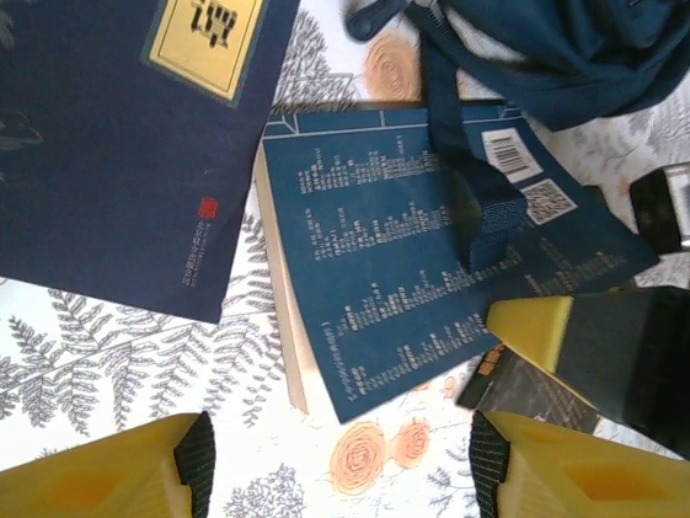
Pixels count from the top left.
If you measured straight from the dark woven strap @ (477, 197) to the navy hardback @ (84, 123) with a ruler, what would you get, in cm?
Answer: around 16.1 cm
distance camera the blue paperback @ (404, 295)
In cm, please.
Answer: around 22.2 cm
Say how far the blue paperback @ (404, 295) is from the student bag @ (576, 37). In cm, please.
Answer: around 15.4 cm
